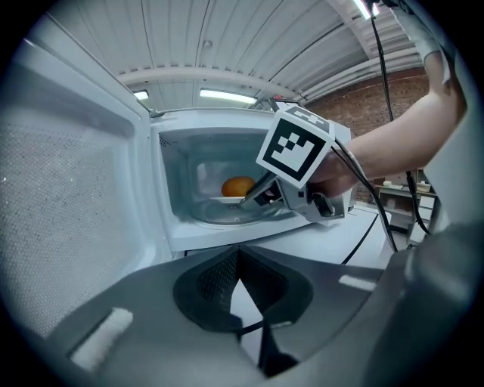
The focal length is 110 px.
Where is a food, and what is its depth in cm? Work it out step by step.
Location: (237, 186)
Opposite edges: (238, 177), (238, 196)
Span in pixels = 196 - 177 = 19 px
Actual span ≈ 4.7 cm
Distance from the camera = focal length × actual span / span in pixels = 110 × 4.7 / 19 = 27.2 cm
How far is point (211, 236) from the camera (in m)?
0.201
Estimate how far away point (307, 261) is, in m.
0.062
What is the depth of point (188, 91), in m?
1.908
